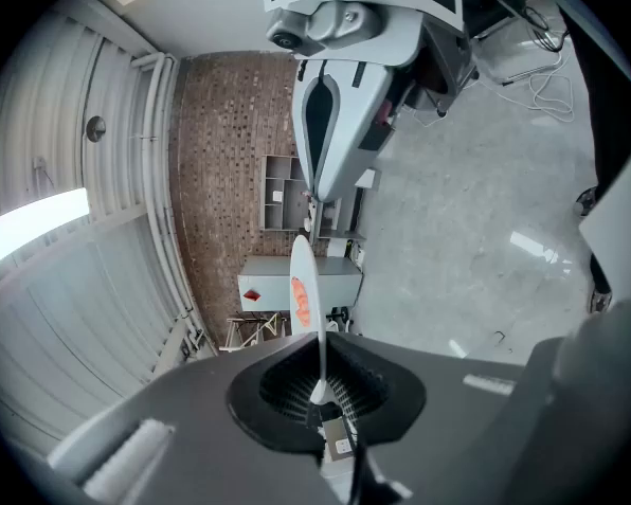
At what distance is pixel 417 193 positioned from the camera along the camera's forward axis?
1.178 meters

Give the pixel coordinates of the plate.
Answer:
[303,296]

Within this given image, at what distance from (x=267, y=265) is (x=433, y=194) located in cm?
186.2

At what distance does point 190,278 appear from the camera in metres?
2.151

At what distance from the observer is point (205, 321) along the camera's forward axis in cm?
251.4

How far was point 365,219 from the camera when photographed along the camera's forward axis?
6.758 feet

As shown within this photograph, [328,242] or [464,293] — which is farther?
[328,242]

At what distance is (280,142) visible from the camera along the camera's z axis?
1.721 meters

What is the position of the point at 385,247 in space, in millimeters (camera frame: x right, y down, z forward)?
(757, -60, 1633)

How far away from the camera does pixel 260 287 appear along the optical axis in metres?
1.732

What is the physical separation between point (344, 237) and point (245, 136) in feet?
5.881

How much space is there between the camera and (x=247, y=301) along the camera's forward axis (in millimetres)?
1770

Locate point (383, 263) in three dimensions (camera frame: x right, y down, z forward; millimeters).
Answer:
(748, 115, 1666)

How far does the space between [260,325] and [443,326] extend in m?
2.511

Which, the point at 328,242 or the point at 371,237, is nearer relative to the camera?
the point at 371,237

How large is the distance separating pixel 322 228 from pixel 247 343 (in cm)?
214.4

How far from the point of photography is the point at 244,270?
5.732 feet

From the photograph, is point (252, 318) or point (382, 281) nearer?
point (382, 281)
